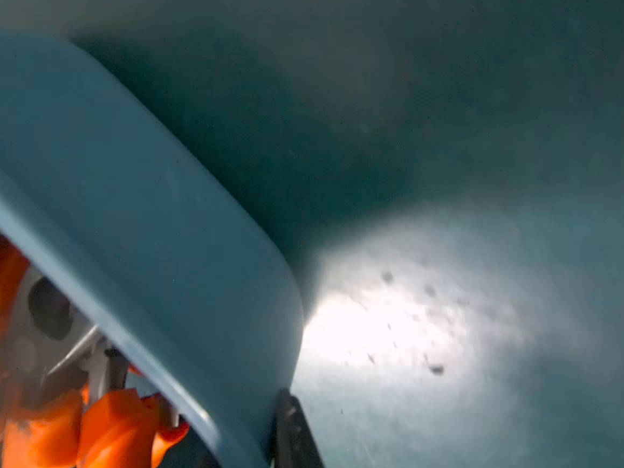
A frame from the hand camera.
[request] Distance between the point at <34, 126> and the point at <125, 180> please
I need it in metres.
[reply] 0.021 m
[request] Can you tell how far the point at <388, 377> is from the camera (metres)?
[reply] 0.134 m
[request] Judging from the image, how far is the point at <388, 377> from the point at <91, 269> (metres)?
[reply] 0.107 m
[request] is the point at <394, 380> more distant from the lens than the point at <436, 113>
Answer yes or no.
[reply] yes
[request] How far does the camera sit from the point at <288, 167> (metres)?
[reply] 0.111 m
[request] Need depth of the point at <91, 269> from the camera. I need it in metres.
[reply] 0.057 m
